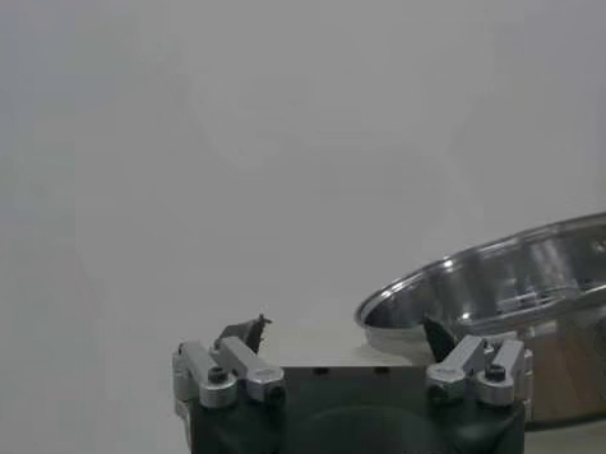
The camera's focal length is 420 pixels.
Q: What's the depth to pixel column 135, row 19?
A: 63.0 cm.
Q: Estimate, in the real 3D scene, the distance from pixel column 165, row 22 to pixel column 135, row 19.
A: 4.1 cm.
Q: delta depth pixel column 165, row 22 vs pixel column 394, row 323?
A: 19.1 cm.
